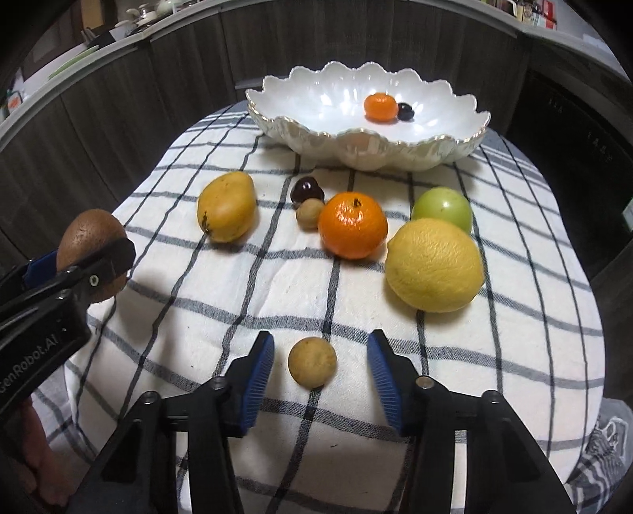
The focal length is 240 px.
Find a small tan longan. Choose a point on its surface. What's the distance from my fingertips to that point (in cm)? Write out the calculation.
Where the fingertips would meet: at (322, 340), depth ≈ 12.9 cm
Small tan longan: at (312, 362), depth ≈ 11.3 cm
Ahead = object depth - fingertip depth = 11.3 - 12.9 = -1.6 cm
Right of the fingertips ≈ -0.5 cm
Down from the fingertips ≈ 0.7 cm
Total distance = √(ahead² + right² + down²) = √((-1.6)² + (-0.5)² + 0.7²) = 1.8 cm
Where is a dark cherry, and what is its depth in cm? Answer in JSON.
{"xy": [405, 112], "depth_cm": 26.6}
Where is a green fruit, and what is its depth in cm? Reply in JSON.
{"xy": [442, 208], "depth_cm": 14.6}
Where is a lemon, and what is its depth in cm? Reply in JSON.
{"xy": [435, 266], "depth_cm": 11.3}
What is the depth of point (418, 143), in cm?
15.1
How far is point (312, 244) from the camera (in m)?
0.18
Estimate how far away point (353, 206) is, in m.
0.15
